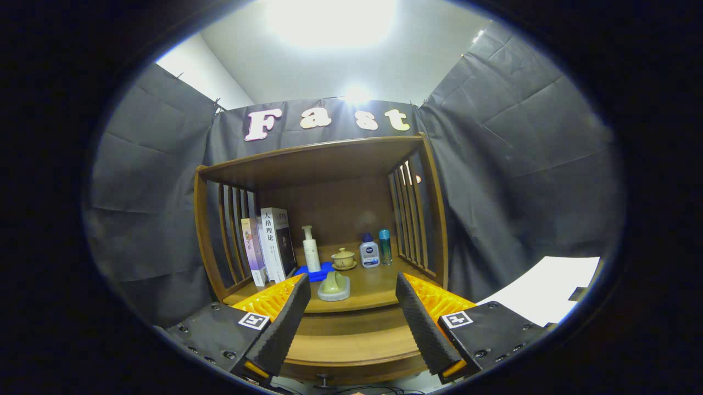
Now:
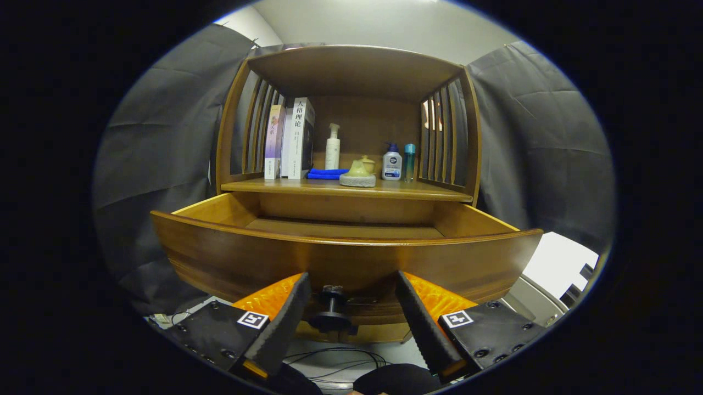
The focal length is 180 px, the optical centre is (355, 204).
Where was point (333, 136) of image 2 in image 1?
[307, 237]
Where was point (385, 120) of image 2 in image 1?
[355, 203]
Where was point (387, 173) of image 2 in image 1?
[366, 262]
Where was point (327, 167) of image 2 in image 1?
[309, 267]
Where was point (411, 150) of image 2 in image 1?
[385, 236]
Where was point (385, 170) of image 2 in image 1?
[364, 260]
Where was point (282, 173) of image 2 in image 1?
[270, 278]
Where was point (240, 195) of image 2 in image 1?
hidden
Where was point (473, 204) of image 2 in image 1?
hidden
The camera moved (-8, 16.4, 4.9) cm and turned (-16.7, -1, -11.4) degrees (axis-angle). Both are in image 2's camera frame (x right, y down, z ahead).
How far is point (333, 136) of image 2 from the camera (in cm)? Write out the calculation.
Same point in image 1: (307, 237)
Lens distortion: too large to triangulate
Estimated depth ≈ 54.0 cm
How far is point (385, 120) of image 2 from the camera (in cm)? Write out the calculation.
Same point in image 1: (355, 203)
Lens distortion: too large to triangulate
Estimated depth ≈ 60.8 cm
